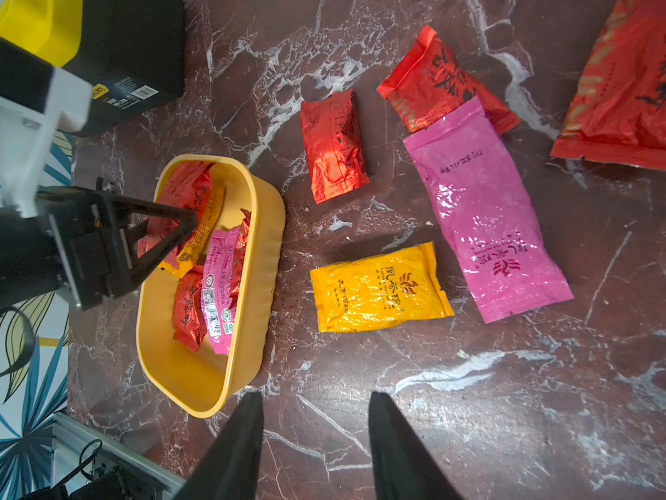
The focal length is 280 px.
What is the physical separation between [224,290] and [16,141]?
0.190m

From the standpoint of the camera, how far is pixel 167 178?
1.034 ft

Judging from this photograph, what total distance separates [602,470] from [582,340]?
76 mm

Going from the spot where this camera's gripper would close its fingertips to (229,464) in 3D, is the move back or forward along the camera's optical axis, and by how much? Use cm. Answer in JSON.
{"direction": "back", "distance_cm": 3.2}

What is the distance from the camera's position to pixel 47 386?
0.577m

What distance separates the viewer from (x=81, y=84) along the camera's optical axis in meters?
0.173

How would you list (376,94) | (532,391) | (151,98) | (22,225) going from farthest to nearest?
(151,98), (376,94), (532,391), (22,225)

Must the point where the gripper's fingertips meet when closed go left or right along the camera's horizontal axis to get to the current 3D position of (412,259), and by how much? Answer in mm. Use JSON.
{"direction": "right", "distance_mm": 67}

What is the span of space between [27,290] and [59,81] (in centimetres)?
12.4

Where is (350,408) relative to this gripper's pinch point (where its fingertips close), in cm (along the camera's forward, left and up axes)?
(17.7, -2.2, -9.3)

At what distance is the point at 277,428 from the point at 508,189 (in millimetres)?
309

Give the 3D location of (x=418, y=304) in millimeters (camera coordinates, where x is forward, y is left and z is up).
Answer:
(220, -64, -39)

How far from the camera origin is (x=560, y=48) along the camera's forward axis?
209 millimetres

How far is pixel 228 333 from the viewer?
11.71 inches

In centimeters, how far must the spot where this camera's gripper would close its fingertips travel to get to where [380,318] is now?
13.9

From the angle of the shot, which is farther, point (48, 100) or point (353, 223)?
point (353, 223)

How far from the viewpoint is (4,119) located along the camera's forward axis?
153 millimetres

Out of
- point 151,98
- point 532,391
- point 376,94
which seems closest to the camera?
point 532,391

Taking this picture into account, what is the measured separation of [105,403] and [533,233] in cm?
67.6

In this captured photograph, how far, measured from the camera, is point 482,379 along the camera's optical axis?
22.6 cm

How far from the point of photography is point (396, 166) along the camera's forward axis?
25.9cm

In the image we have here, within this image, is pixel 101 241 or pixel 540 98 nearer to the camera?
pixel 101 241

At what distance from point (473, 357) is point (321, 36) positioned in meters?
0.323

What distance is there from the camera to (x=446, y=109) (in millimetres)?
210

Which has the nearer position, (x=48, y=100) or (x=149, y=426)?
(x=48, y=100)

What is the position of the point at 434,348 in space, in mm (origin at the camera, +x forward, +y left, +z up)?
(242, -84, -76)

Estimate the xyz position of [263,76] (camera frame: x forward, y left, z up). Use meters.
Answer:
(0.333, 0.086, 0.197)
